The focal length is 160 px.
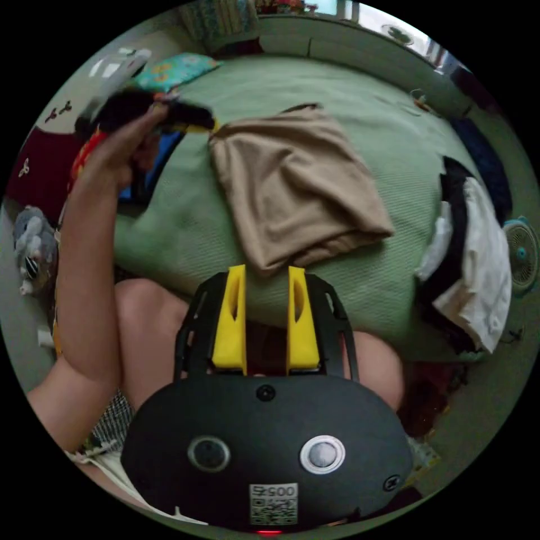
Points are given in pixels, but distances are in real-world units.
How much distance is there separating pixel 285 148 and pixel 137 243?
0.376m

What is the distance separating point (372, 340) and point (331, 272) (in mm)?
135

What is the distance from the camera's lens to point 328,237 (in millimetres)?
221

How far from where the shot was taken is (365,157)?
0.821 ft

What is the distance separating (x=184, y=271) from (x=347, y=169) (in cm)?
35.0

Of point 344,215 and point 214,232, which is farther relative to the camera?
point 214,232

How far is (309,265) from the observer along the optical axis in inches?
9.34

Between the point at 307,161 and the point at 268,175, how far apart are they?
0.264 ft

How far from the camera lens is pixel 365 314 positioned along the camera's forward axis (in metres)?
0.223

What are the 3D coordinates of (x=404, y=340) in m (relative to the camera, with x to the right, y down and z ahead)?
(0.247, 0.122, 0.215)

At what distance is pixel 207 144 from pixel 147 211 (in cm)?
20.7

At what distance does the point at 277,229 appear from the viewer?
0.789 feet

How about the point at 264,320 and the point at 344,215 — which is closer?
the point at 344,215

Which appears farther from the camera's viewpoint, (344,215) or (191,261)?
(191,261)

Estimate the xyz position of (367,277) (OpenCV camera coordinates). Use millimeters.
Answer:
(156, 4, 230)

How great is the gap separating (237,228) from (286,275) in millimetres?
112

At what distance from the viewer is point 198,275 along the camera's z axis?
0.266m

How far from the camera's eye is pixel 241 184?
25.3 cm

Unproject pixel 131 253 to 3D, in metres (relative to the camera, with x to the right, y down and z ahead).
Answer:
(-0.334, -0.050, 0.286)

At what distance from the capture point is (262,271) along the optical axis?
0.790 ft

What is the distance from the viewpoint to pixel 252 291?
0.251 m
